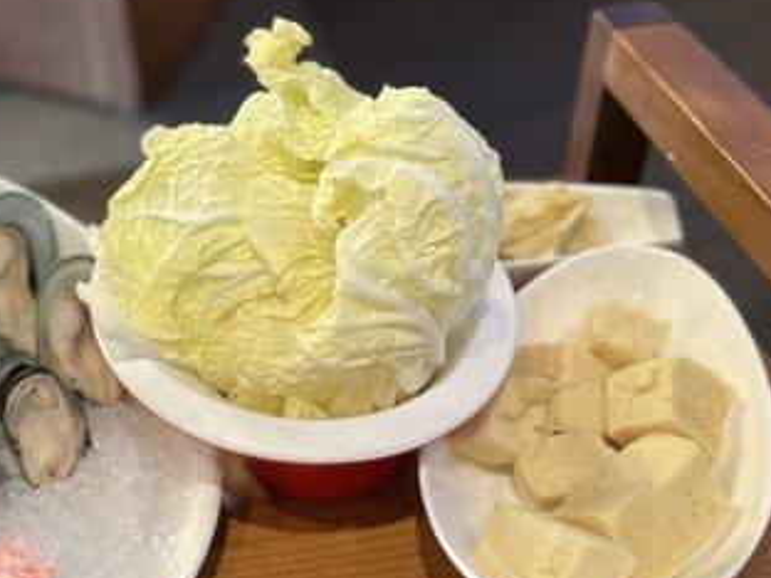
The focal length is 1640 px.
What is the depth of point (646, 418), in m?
0.678
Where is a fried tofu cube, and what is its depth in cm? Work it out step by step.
Location: (651, 507)
Edges: (599, 534), (710, 470)
Apparent size = sqrt((710 - 599)**2 + (534 - 470)**2) = 128 px
Physical size ~ 5.1 cm
Depth = focal length * physical size / apparent size = 1640 * 5.1 / 128 = 65.3 cm
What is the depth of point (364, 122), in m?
0.620
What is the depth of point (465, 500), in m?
0.685
